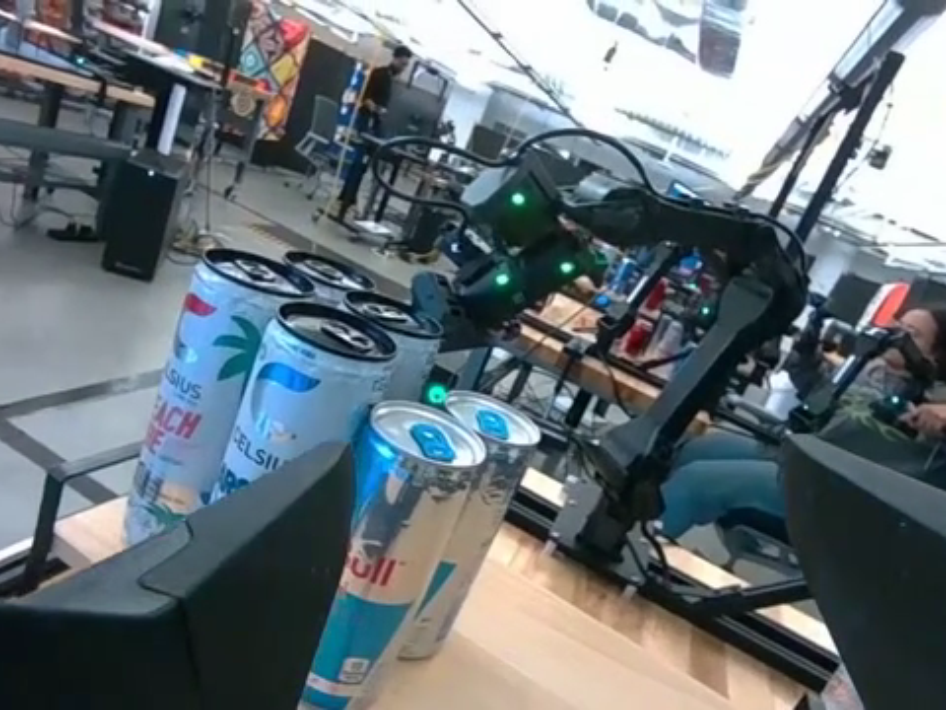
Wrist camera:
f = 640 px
In gripper-forward terms, how far away is the slim aluminium can near [414, 332] from the tips?
Options: 44.7 centimetres | 20.6 centimetres
-> 20.6 centimetres
Project the fingertip-to-labelled can near [245, 284] vector onto the approach axis: how long is it?
Options: 18.7 centimetres | 9.5 centimetres
-> 18.7 centimetres
Verify: TCP axis passes within 3 centimetres of the slim aluminium can near [414, 332].
Options: Yes | No
-> No
How far should you strafe to line up with the labelled can near [245, 284]?
Options: 12.9 centimetres right | 12.9 centimetres left
-> 12.9 centimetres left
